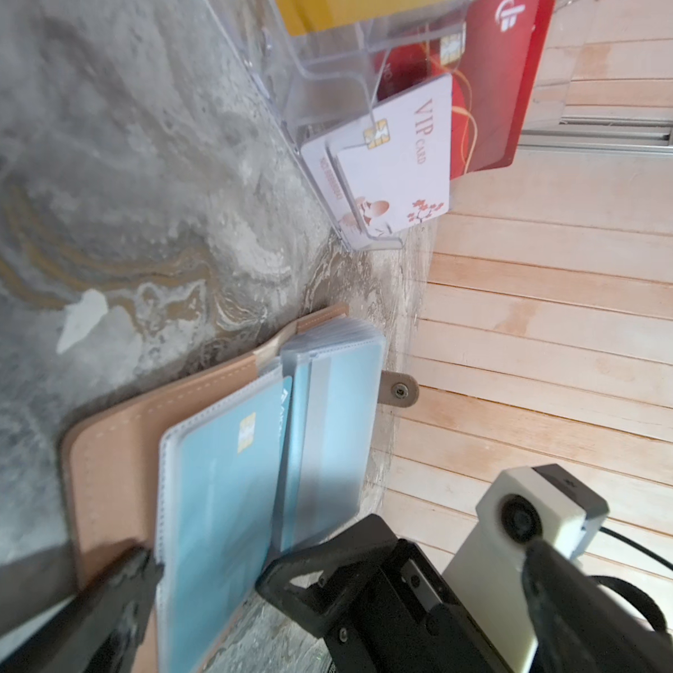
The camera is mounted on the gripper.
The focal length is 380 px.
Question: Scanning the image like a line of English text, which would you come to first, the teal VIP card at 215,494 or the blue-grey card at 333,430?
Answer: the teal VIP card

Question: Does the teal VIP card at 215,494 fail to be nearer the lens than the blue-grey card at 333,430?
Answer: no

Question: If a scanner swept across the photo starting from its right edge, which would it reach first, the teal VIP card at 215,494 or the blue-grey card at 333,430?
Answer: the blue-grey card

